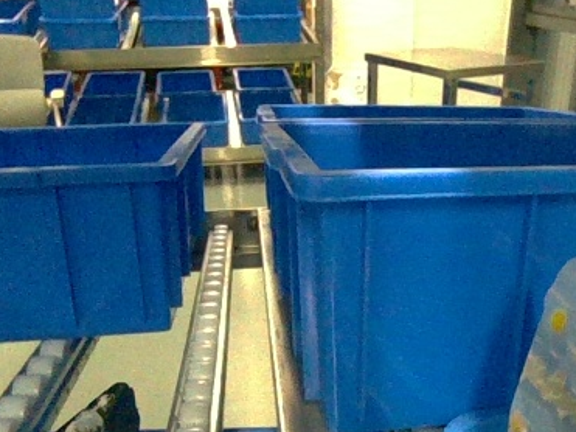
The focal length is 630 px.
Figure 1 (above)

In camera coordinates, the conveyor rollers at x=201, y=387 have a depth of 52.2 centimeters.
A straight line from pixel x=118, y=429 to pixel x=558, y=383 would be 25.0 centimeters long.
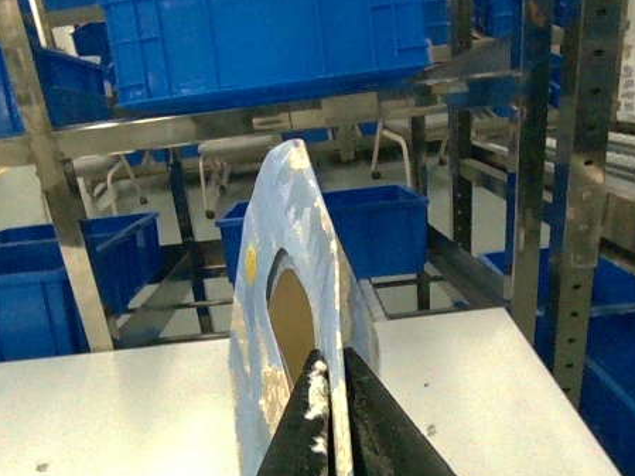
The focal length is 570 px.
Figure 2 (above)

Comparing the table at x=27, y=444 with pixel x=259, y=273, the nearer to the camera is pixel x=259, y=273.
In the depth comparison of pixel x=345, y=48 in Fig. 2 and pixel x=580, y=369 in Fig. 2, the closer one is pixel x=345, y=48 in Fig. 2.
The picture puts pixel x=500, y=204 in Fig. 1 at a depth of 35.5 centimeters.
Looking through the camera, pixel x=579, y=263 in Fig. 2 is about 88.8 centimeters away.
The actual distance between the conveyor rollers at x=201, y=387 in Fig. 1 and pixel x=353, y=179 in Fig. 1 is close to 27.0 centimeters.
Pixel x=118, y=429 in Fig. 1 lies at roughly 9.1 centimeters from the camera.
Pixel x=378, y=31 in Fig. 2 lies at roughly 72.8 centimeters from the camera.
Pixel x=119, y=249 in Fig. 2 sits 118.5 centimeters from the camera.
